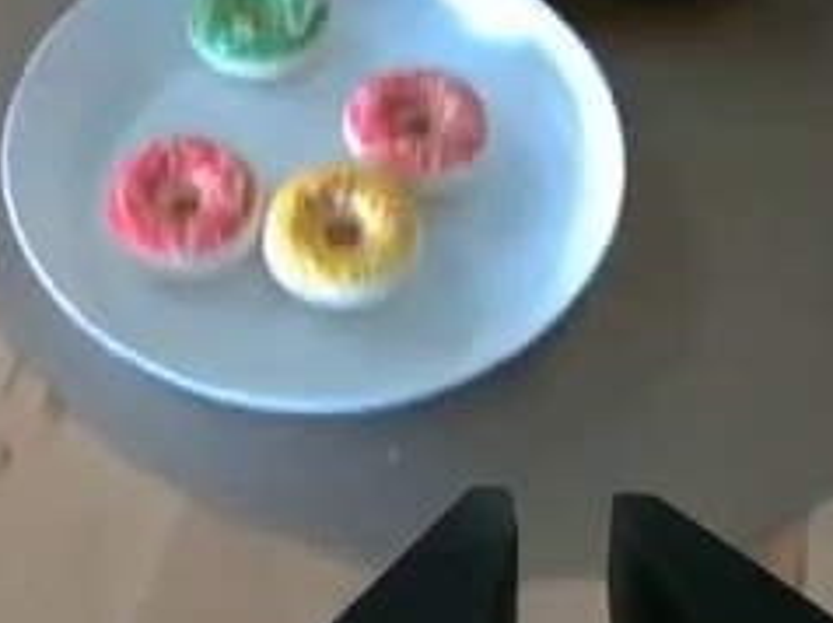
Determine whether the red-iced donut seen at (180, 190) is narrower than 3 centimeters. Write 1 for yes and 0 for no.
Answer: 0
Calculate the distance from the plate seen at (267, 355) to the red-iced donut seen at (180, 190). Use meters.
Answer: My estimate is 0.061 meters.
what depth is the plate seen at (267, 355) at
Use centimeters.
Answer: Close to 35.4 centimeters.
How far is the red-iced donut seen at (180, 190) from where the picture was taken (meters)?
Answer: Looks like 0.362 meters.
